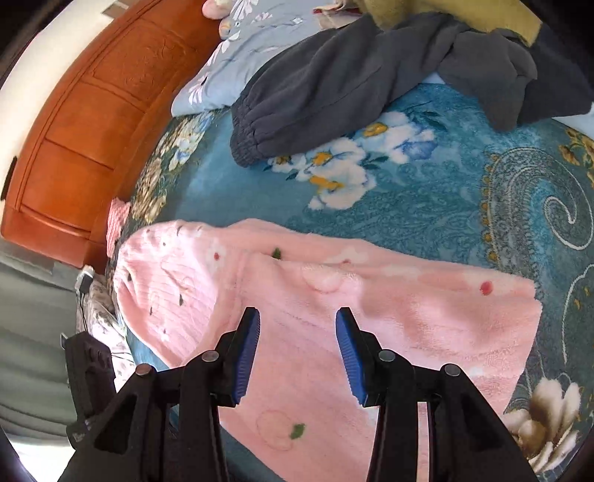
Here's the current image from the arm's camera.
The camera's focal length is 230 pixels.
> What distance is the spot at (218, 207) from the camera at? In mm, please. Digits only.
339
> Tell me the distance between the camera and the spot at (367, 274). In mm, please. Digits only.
147
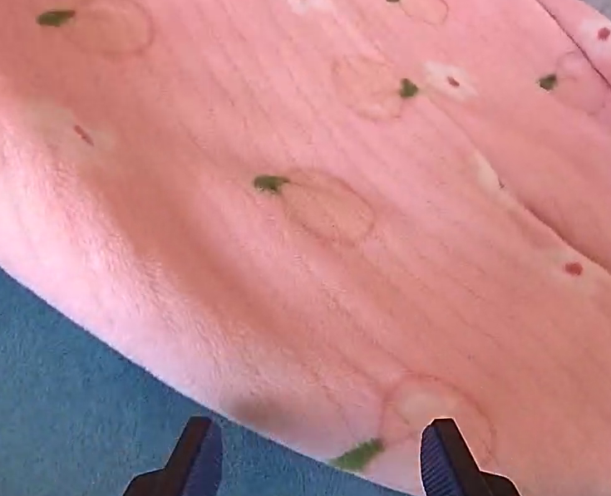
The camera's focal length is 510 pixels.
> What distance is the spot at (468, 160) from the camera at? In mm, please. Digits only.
227
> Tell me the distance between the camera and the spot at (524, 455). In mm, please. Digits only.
158
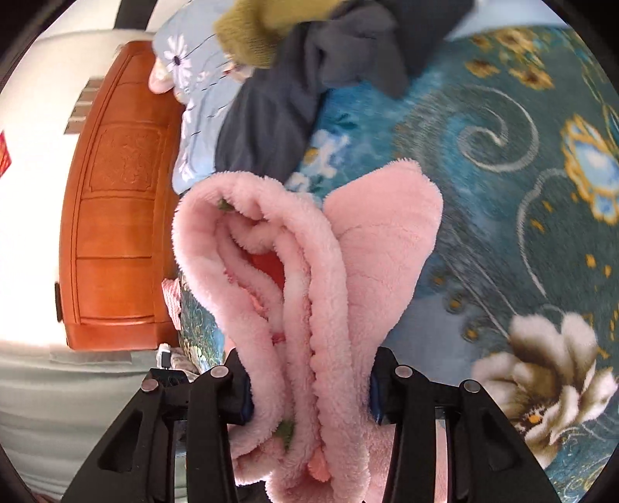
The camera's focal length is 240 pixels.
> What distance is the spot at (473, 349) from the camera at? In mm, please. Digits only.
151
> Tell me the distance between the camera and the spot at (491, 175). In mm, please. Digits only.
138
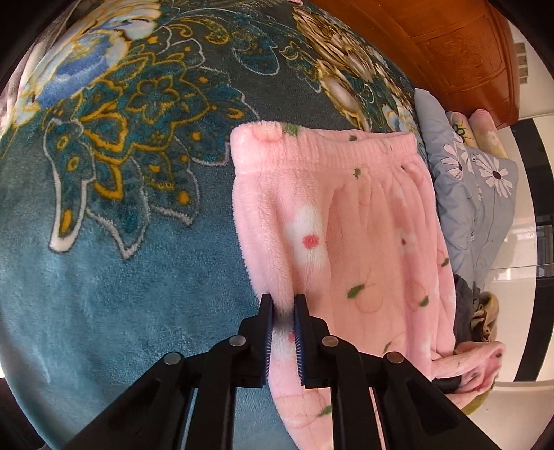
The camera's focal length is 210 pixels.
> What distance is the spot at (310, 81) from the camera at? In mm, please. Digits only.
186
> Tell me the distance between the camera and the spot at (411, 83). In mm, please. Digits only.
456
